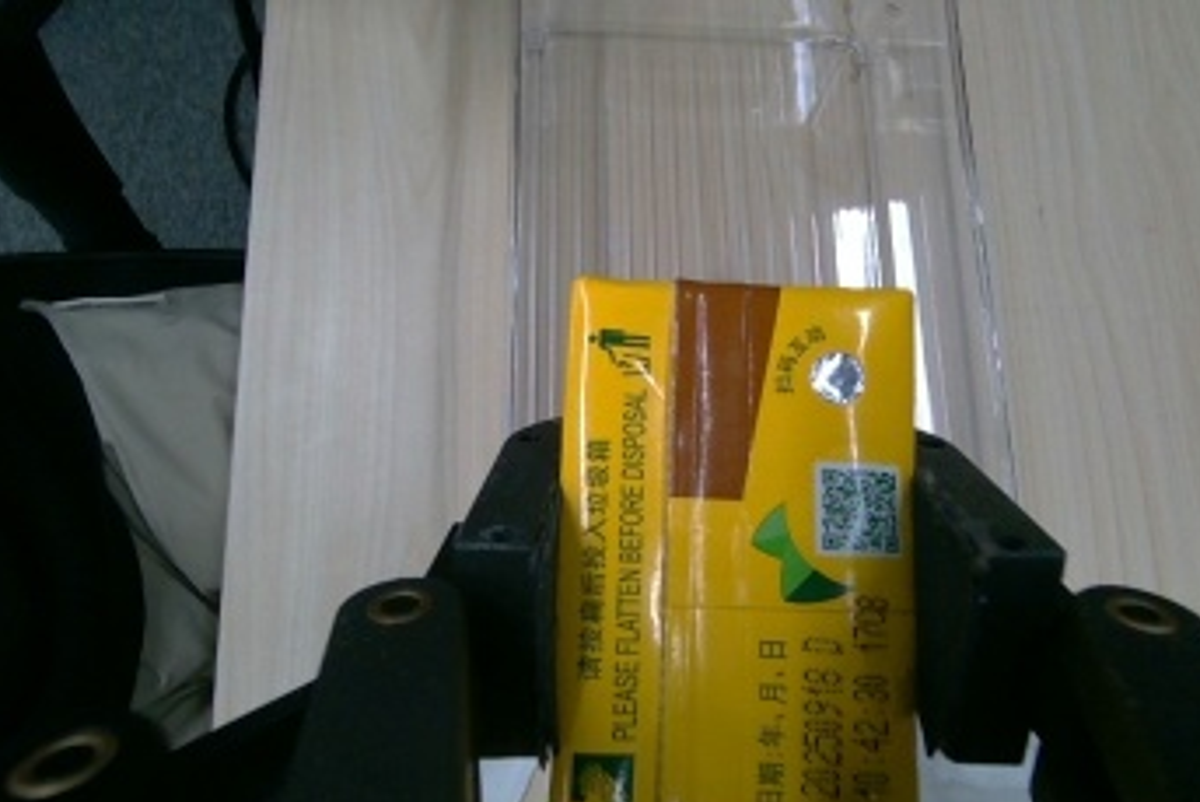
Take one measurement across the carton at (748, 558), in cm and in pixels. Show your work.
Physical span: about 3.3 cm
Edges: (561, 558), (911, 558)
Apparent span = 911 - 561 = 350 px
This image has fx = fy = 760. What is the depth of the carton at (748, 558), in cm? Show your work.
Distance = focal length * physical span / apparent span = 760 * 3.3 / 350 = 7.2 cm
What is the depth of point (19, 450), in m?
0.338
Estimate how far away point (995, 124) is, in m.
0.354
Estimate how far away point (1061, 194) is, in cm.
35.0
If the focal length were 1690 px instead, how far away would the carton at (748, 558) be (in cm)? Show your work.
Distance = focal length * physical span / apparent span = 1690 * 3.3 / 350 = 15.9 cm
